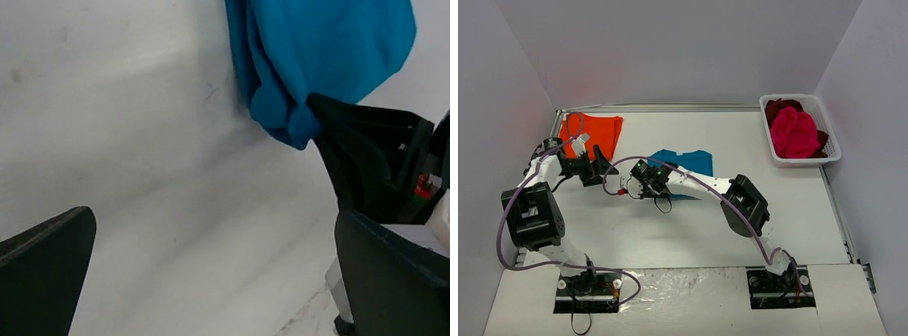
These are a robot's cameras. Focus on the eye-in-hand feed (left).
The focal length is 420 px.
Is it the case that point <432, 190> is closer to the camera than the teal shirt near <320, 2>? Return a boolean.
true
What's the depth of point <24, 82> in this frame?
about 18.8 cm
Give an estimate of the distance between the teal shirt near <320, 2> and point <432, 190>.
about 17.5 cm
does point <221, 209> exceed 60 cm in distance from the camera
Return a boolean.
false
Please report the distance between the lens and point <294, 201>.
about 40.7 cm
